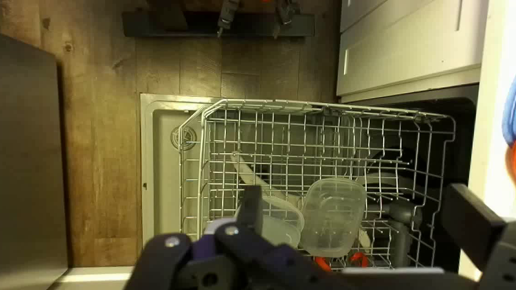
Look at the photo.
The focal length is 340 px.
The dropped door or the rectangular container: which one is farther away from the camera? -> dropped door
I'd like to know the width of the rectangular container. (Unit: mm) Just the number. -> 141
